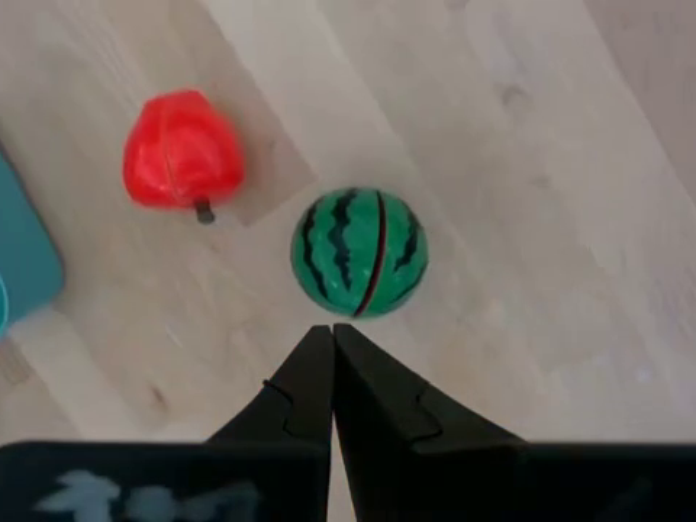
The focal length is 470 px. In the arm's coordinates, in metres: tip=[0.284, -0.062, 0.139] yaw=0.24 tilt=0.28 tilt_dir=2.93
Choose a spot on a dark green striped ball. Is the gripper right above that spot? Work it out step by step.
Dark green striped ball: at (360, 255)
Where the gripper would land: (363, 259)
Error right in the picture ≈ -0.001 m
Error up in the picture ≈ 0.001 m
Picture right, in the arm's axes = (cos(yaw), sin(yaw)) = (cos(0.24), sin(0.24)) = (0.971, 0.238)
Picture up, in the arm's axes = (-sin(yaw), cos(yaw)) = (-0.238, 0.971)
Move = error right * picture right + error up * picture up = -0.001 * (0.971, 0.238) + 0.001 * (-0.238, 0.971) = (-0.001, 0.001) m
Goal = tip + move = (0.284, -0.062) + (-0.001, 0.001) = (0.283, -0.061) m
Length of the move = sqrt((-0.001)^2 + 0.001^2) = 0.001 m
Lined up (within 0.02 m)? 0.001 < 0.02, so yes
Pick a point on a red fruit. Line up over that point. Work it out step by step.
Red fruit: at (183, 157)
Where the gripper would land: (363, 259)
Error right in the picture ≈ -0.081 m
Error up in the picture ≈ 0.039 m
Picture right, in the arm's axes = (cos(yaw), sin(yaw)) = (cos(0.24), sin(0.24)) = (0.971, 0.238)
Picture up, in the arm's axes = (-sin(yaw), cos(yaw)) = (-0.238, 0.971)
Move = error right * picture right + error up * picture up = -0.081 * (0.971, 0.238) + 0.039 * (-0.238, 0.971) = (-0.088, 0.019) m
Goal = tip + move = (0.284, -0.062) + (-0.088, 0.019) = (0.196, -0.043) m
Length of the move = sqrt((-0.088)^2 + 0.019^2) = 0.090 m
Lined up already (within 0.02 m)? 0.090 >= 0.02, so no
